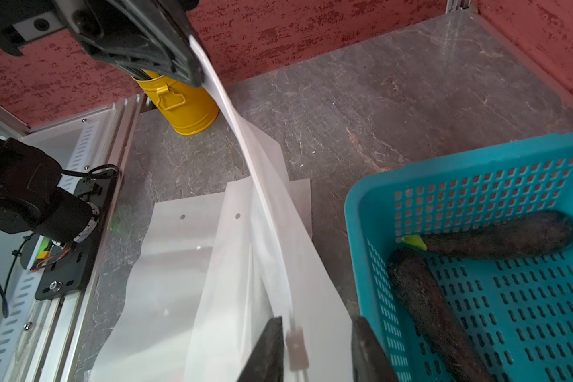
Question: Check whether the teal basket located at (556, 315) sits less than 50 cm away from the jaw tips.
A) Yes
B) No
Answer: A) Yes

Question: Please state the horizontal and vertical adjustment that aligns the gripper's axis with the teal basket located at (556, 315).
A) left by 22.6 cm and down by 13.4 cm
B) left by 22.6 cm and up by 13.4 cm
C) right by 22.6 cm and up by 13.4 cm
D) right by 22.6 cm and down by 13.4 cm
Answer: D) right by 22.6 cm and down by 13.4 cm

